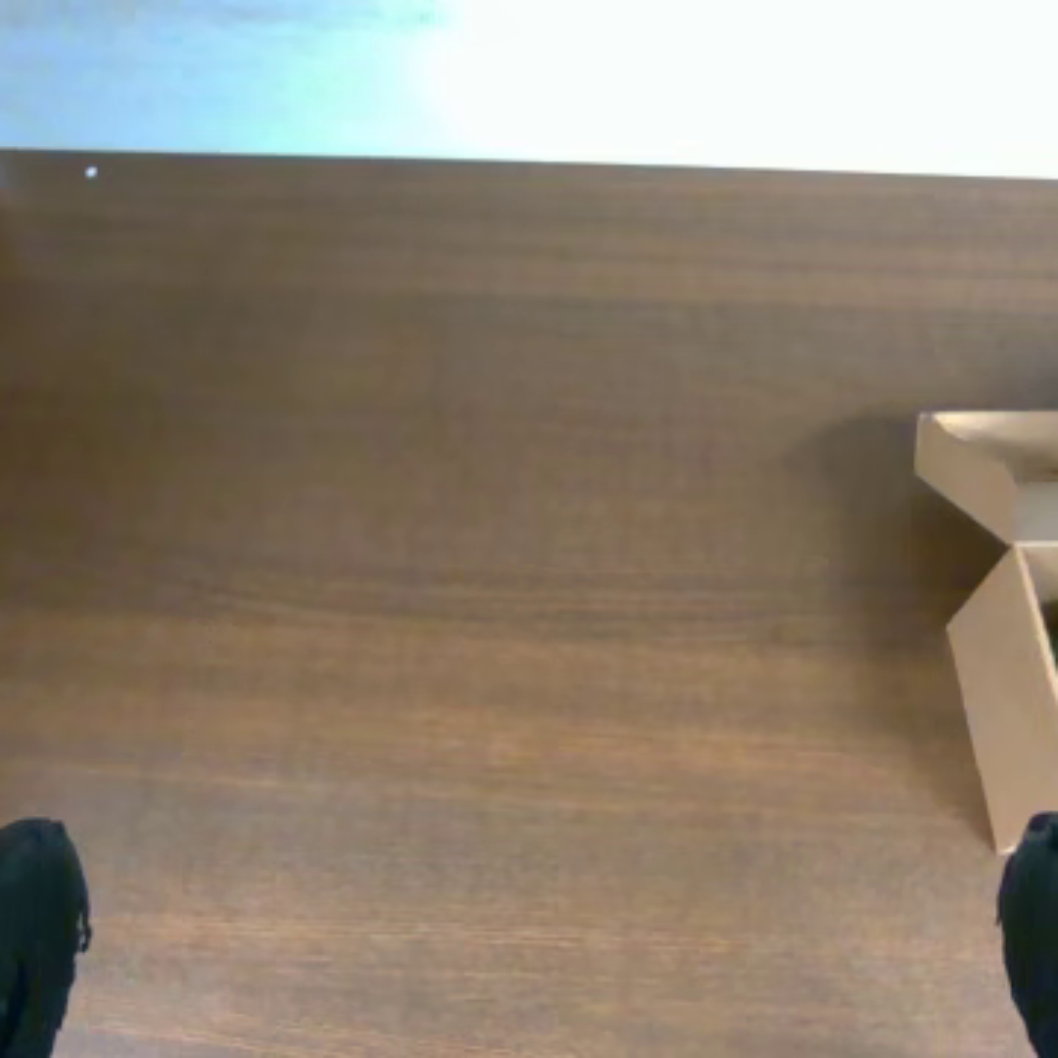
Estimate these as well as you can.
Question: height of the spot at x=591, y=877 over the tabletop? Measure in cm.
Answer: About 0.0 centimetres.

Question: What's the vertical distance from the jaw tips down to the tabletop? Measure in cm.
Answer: About 42.5 centimetres.

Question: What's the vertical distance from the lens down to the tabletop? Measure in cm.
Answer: About 52.4 centimetres.

